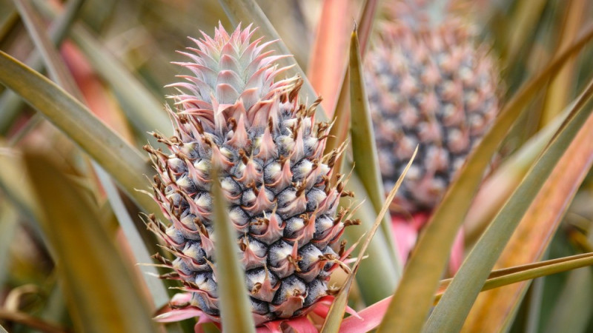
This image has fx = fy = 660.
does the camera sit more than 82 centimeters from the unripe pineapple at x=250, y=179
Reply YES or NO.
NO.
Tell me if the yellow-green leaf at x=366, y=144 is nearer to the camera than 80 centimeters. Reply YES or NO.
YES.
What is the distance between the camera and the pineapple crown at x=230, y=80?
About 35.2 centimeters.
